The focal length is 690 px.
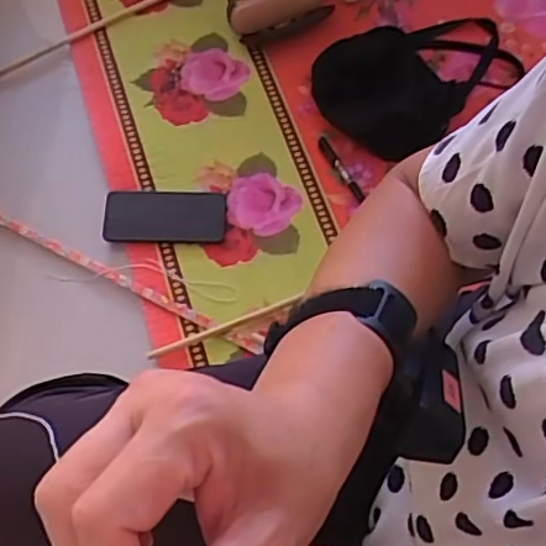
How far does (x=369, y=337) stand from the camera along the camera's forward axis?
1.060 feet

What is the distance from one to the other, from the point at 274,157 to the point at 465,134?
2.077ft

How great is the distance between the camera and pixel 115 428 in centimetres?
22.5

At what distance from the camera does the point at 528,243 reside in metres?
0.35

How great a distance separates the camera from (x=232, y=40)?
106.3cm

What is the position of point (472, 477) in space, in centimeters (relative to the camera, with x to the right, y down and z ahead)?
(11.3, 11.5, 38.8)

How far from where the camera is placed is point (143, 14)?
1.09 meters

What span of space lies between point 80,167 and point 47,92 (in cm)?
14.7

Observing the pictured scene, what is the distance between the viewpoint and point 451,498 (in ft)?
1.30

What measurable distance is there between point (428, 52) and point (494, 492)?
2.724 ft

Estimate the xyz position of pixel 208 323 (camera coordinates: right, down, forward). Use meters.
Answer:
(-0.084, 0.065, 0.895)

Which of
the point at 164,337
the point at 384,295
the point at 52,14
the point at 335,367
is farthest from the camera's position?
the point at 52,14

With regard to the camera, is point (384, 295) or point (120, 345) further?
point (120, 345)

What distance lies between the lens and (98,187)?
1261 millimetres

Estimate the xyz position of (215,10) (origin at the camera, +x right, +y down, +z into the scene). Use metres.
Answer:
(-0.090, -0.413, 1.086)

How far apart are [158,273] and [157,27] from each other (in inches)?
16.33

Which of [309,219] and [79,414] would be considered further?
[309,219]

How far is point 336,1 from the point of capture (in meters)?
1.09

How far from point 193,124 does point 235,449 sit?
845 mm

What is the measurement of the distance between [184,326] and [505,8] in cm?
74.0

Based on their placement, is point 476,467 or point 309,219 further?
point 309,219

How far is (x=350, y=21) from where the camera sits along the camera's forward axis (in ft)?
3.56

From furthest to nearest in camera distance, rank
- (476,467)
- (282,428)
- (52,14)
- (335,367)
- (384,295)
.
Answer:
(52,14)
(476,467)
(384,295)
(335,367)
(282,428)
